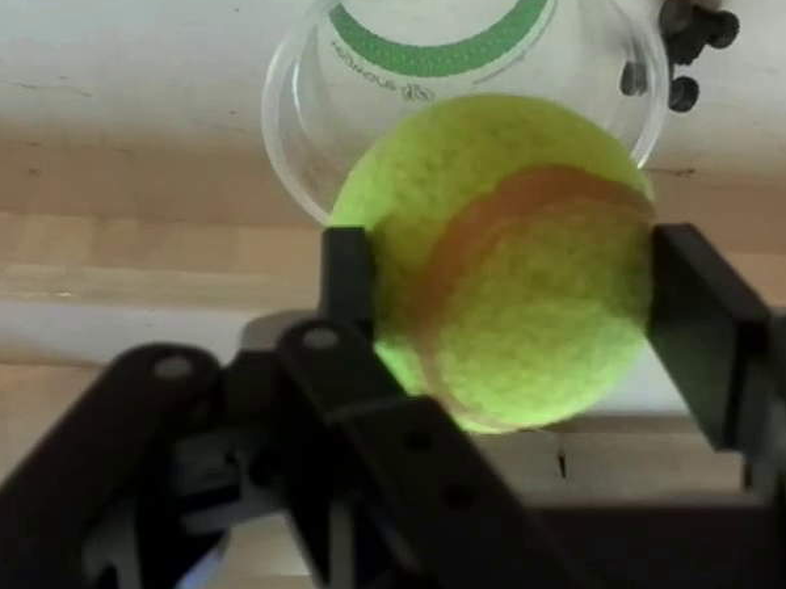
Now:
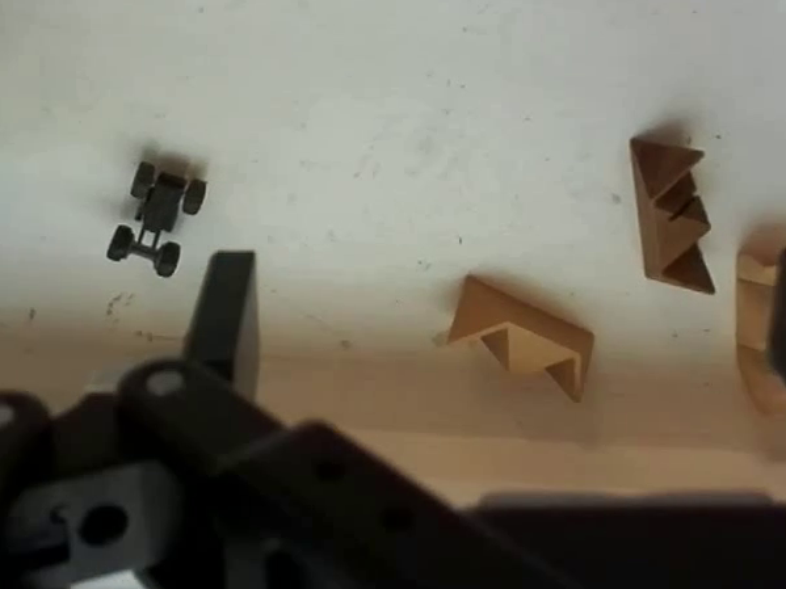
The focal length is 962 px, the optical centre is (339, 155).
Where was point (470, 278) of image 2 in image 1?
out of view
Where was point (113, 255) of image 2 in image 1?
[625, 90]
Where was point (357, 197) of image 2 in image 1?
out of view
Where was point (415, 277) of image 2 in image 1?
out of view
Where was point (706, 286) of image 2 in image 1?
out of view
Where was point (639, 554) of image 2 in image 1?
on the gripper
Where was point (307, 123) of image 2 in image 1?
out of view
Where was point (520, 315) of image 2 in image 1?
out of view
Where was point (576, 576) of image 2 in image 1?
on the gripper
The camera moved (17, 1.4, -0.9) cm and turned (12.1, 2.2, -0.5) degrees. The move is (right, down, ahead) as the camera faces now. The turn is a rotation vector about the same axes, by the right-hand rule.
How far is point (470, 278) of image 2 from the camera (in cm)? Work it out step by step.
Match in image 1: out of view, so can't triangulate
Depth: about 37.8 cm
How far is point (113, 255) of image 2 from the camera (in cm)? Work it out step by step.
Match in image 1: (625, 90)
Lens distortion: small
Without the rotation = (625, 90) rotated by (-12.1, -2.2, 0.5) degrees = (587, 296)
Shift in x = 587 - 113 = 474 px
Pixels from centre = 587 - 339 = 248 px
Depth = (focal length * move right - pixels from centre * move ahead) / shift = (962 * 17 - 248 * (-0.9)) / 474 = (16354 - (-223.2)) / 474 = 16577.2 / 474 = 35.0 cm
